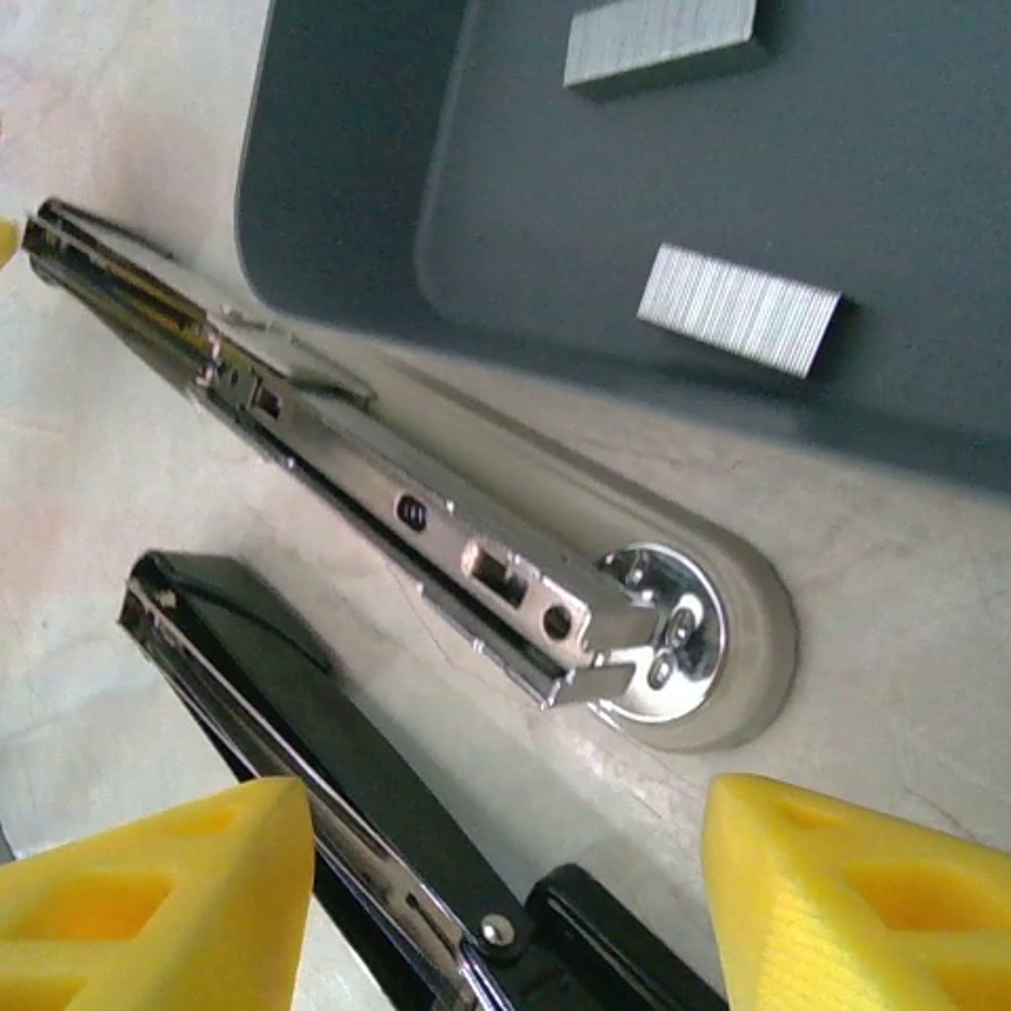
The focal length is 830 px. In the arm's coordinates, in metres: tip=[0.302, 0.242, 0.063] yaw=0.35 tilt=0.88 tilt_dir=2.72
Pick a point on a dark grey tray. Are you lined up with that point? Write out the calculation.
Dark grey tray: pixel (439, 199)
Spot straight below the gripper: (712, 754)
Gap right in the image ≈ -0.059 m
Gap up in the image ≈ 0.112 m
Image right, in the arm's axes = (cos(yaw), sin(yaw)) = (cos(0.35), sin(0.35)) = (0.939, 0.343)
Image up, in the arm's axes = (-sin(yaw), cos(yaw)) = (-0.343, 0.939)
Move = gap right · image right + gap up · image up = -0.059 · (0.939, 0.343) + 0.112 · (-0.343, 0.939) = (-0.094, 0.085) m
Target = tip + move = (0.302, 0.242) + (-0.094, 0.085) = (0.208, 0.327) m
Length of the move = √((-0.094)² + 0.085²) = 0.127 m
Lined up (within 0.02 m)? 0.127 ≥ 0.02, so no
